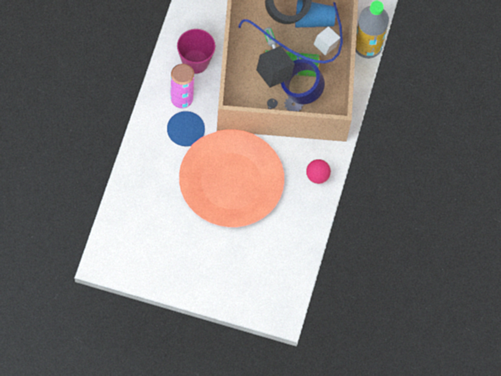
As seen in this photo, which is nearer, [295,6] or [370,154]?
[295,6]

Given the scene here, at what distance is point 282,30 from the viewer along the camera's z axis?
4.196 meters

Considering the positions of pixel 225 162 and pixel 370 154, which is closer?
pixel 225 162

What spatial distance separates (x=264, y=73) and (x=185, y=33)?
216 millimetres

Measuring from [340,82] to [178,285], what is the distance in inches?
24.57

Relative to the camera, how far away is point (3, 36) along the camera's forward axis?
507.0 centimetres

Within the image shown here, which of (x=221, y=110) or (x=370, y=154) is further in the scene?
(x=370, y=154)

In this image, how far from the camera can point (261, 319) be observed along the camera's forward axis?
392.4 centimetres

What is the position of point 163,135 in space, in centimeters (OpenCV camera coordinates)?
(-19.8, -12.1, 408.3)

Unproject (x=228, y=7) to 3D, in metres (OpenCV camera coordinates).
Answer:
(-0.051, -0.413, 4.080)

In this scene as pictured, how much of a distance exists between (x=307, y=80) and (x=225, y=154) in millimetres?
271

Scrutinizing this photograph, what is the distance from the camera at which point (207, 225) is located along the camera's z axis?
4002 millimetres

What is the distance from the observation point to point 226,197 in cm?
402.6

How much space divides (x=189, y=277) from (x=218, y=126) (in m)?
0.364

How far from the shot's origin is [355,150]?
4.984 m

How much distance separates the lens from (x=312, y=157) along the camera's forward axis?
4.078 meters

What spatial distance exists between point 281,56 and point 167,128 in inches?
12.29

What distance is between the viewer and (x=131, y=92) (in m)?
5.021

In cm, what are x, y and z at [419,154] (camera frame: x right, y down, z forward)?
(47.4, -9.3, 498.9)

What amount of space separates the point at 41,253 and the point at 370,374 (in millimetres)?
943

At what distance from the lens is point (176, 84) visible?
399.7 cm
